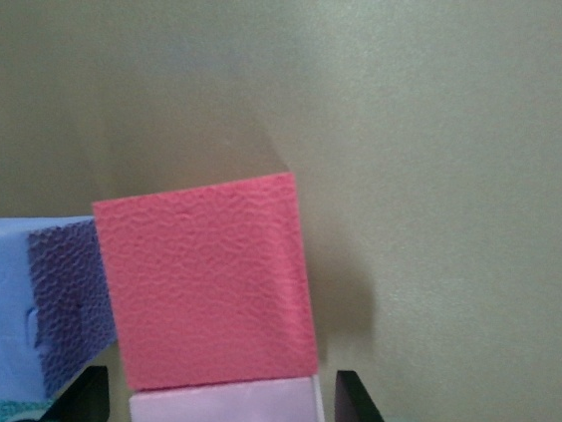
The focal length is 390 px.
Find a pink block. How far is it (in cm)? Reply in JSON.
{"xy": [205, 269], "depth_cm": 11.0}
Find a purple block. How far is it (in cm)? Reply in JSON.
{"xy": [19, 309], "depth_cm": 12.1}
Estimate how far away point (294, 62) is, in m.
0.154
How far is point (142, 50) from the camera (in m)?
0.162
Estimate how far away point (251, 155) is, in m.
0.162
